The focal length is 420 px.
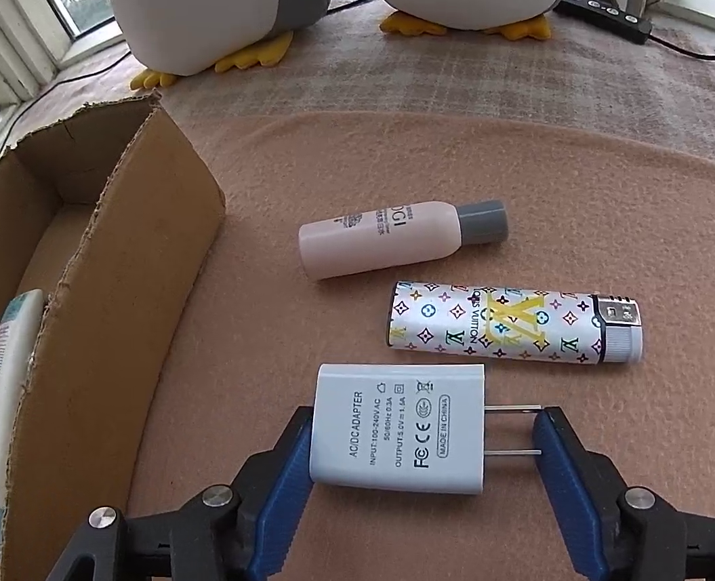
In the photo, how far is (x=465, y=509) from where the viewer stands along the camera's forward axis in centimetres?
10.9

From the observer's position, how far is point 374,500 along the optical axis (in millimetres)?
117

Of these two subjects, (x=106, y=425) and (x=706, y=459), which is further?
(x=106, y=425)

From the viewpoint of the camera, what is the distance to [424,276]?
0.15 metres

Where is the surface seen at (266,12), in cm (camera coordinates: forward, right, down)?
(22.2, -6.6, -17.7)

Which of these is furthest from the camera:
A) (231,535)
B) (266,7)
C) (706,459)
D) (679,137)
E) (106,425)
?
(266,7)

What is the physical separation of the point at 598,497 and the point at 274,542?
66 millimetres

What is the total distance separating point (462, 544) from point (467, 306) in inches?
2.90

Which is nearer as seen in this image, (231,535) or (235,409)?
(231,535)

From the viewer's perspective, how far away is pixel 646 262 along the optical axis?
0.13m

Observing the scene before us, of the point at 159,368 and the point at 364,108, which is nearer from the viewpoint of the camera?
the point at 159,368

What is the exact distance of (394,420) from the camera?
10.4 centimetres

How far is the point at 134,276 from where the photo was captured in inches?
5.11

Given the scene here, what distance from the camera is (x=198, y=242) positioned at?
0.17 metres

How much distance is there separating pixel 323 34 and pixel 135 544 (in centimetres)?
29.4

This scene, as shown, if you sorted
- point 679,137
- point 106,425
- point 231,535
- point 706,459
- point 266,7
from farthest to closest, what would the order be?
point 266,7, point 679,137, point 106,425, point 706,459, point 231,535

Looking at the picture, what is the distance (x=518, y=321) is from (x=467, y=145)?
0.09m

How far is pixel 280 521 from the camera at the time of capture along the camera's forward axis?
79 millimetres

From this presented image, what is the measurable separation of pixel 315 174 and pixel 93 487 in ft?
0.51

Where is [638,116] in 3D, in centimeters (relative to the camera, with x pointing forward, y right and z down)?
(16.0, 13.4, -8.9)

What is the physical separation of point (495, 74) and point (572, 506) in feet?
0.67

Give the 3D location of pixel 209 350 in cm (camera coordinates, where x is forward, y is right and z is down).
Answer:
(15.5, -5.8, 2.2)

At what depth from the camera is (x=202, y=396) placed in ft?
0.48
